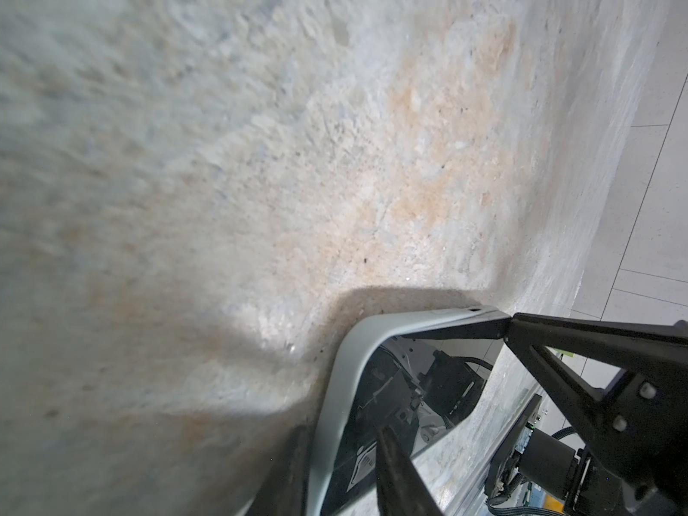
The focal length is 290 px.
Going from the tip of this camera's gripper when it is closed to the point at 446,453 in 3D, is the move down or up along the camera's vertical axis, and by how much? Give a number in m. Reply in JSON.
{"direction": "down", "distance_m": 0.082}

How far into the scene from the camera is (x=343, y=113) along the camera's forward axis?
0.077 m

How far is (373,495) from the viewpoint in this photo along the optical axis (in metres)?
0.139

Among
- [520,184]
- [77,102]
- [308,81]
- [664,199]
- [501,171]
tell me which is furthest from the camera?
[664,199]

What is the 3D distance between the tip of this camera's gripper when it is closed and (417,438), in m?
0.061

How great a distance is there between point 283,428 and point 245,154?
0.241ft

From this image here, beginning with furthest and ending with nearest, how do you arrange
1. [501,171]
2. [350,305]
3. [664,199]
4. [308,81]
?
[664,199]
[501,171]
[350,305]
[308,81]

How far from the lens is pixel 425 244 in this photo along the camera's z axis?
4.74 inches

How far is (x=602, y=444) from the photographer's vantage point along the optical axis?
142 millimetres

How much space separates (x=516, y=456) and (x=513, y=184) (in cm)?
37.9

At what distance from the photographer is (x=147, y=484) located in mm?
61

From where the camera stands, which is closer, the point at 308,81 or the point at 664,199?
the point at 308,81

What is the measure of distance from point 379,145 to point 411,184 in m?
0.022

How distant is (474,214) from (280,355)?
0.387 ft

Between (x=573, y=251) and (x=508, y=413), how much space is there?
22.6 cm

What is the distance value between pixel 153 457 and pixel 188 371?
0.019 meters

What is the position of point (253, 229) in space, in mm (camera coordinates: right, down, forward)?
(-21, -6, 66)

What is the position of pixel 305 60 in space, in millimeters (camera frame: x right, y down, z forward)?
(-9, -41, 67)

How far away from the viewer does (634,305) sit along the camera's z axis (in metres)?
0.542

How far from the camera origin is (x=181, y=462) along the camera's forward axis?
0.066 m

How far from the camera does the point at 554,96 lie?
190 millimetres

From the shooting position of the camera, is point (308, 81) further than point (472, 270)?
No

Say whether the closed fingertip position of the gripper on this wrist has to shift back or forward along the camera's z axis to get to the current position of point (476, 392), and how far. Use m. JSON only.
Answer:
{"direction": "forward", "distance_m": 0.090}

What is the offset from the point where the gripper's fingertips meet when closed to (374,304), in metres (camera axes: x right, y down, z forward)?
(0.012, -0.040, 0.014)

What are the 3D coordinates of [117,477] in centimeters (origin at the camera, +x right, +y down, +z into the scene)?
(-4.7, 4.2, 5.7)

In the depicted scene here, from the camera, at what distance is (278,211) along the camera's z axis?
2.75 inches

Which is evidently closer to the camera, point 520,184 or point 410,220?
point 410,220
